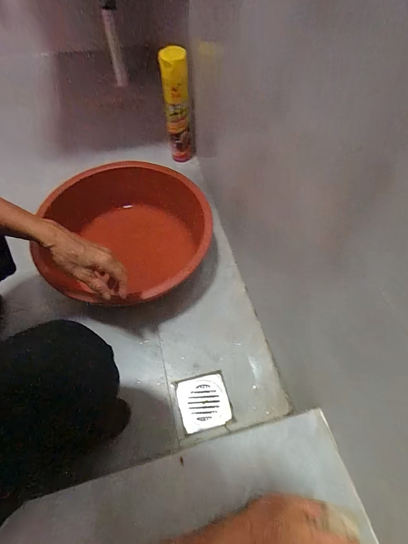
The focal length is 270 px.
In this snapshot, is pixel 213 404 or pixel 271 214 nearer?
pixel 213 404

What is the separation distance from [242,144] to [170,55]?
27.2 centimetres

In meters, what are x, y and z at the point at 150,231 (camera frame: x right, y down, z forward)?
(-0.156, -0.111, 0.801)

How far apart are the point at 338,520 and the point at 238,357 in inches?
11.84

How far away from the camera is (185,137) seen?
83.2 cm

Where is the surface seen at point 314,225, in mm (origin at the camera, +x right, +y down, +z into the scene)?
(392, -158, 953)

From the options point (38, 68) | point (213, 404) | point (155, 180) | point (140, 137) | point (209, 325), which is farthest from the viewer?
point (38, 68)

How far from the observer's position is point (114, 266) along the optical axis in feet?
1.343

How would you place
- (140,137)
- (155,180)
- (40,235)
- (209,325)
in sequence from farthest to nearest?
(140,137) > (155,180) > (209,325) > (40,235)

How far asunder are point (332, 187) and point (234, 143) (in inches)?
12.95

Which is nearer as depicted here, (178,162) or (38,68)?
(178,162)

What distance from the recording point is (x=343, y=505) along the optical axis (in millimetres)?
329

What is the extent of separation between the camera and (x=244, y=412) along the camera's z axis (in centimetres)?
52.3

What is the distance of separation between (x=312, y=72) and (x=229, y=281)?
0.446 meters

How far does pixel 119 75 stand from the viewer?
0.955 metres

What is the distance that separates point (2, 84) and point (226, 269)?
1.260 meters

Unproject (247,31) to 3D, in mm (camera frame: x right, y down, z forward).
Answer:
(81, -431, 517)

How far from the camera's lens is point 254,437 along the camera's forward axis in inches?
15.17

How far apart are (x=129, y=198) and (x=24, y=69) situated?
33.88 inches

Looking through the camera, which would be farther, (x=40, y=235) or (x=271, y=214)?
(x=271, y=214)

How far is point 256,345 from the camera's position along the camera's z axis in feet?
1.898

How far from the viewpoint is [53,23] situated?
3.188 feet

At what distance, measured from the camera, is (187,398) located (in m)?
0.541
